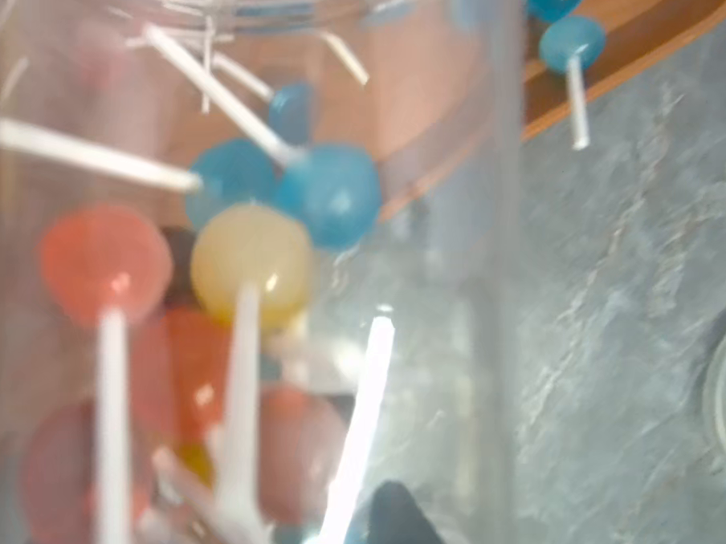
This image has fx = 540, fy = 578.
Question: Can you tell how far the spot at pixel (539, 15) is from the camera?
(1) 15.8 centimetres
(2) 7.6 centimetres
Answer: (1) 15.8 centimetres

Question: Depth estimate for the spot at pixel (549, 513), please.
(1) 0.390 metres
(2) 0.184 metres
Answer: (2) 0.184 metres

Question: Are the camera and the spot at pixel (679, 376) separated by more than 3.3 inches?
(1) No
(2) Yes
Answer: (2) Yes

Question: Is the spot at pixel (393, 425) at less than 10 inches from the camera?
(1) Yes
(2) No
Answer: (1) Yes

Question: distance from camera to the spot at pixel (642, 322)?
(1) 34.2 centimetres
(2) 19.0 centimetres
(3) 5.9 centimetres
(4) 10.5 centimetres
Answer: (2) 19.0 centimetres

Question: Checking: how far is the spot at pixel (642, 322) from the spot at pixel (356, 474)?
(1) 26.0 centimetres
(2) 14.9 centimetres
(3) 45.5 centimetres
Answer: (2) 14.9 centimetres

